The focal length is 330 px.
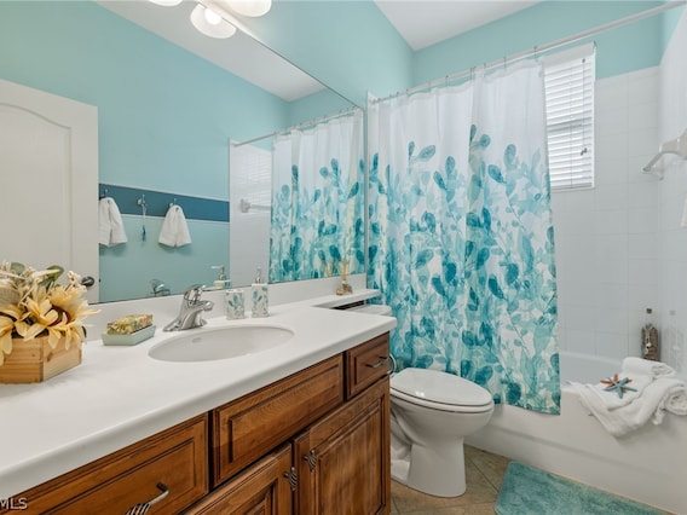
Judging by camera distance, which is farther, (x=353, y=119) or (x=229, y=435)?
(x=353, y=119)

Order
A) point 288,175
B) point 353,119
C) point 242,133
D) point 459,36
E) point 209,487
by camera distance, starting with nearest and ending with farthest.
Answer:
point 209,487
point 242,133
point 288,175
point 353,119
point 459,36

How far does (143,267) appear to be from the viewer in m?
1.04

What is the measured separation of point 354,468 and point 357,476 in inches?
1.6

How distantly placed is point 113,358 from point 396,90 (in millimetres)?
2453

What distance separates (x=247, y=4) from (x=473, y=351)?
190 cm

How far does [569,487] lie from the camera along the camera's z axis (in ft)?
5.22

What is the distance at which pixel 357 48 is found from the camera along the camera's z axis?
2.08m

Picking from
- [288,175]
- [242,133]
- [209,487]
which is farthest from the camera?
[288,175]

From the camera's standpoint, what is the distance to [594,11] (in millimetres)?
2180

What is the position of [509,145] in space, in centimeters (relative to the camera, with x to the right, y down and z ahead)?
(82, -56, 169)

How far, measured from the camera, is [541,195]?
1.63 m

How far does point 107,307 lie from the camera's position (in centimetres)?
94

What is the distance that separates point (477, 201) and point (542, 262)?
427 mm

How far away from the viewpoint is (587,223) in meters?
2.35

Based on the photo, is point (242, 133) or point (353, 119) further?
point (353, 119)

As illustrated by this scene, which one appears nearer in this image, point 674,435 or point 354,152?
point 674,435

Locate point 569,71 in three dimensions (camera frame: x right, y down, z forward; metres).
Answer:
(1.53, -1.27, 2.34)

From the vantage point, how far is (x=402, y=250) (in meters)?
2.02

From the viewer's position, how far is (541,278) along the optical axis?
5.39ft

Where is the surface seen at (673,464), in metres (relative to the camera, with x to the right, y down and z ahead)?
(1.37, 0.86, 1.45)

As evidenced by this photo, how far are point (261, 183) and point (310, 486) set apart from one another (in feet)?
3.75

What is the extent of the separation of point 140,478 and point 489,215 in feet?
5.65
